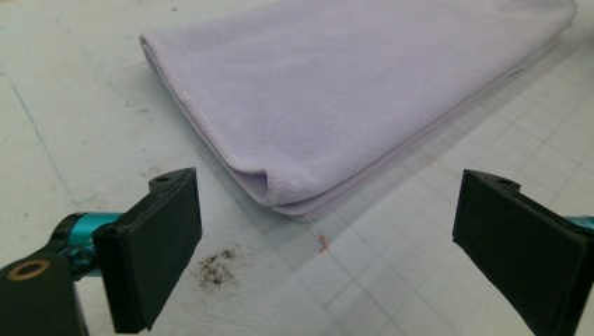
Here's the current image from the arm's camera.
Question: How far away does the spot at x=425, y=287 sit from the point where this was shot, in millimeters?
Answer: Roughly 151 millimeters.

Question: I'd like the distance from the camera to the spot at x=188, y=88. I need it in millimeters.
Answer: Roughly 208 millimeters.

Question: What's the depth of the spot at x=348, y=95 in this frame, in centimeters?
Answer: Roughly 22.2 centimeters.

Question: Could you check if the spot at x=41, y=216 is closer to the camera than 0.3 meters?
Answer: Yes.

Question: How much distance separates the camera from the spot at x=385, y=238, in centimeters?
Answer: Roughly 16.5 centimeters.

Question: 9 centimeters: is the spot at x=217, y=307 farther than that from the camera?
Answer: Yes.

